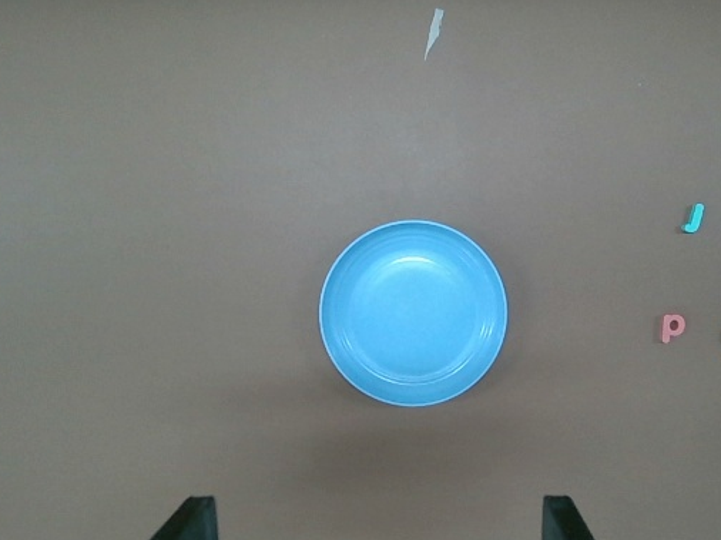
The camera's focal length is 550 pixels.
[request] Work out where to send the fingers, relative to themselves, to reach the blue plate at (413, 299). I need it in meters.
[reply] right: 0.007 metres, then up: 0.024 metres, then forward: 0.437 metres
